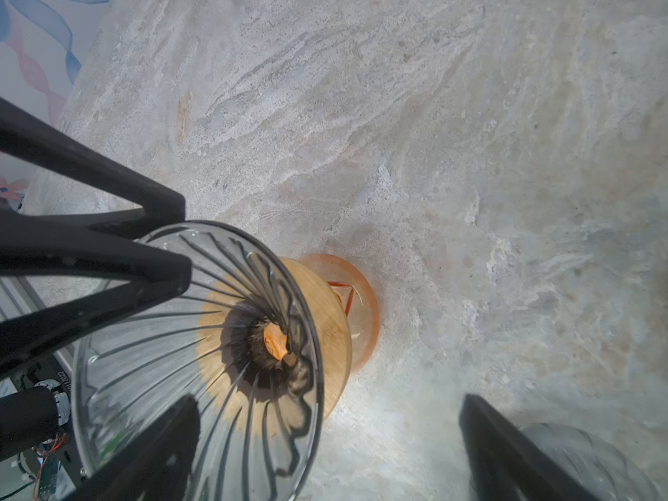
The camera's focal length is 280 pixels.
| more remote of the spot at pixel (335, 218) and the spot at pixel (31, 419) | The spot at pixel (31, 419). |
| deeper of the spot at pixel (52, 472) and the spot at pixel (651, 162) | The spot at pixel (52, 472). |
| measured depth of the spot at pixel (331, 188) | 26.1 cm. |
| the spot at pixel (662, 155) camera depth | 19.2 cm. |
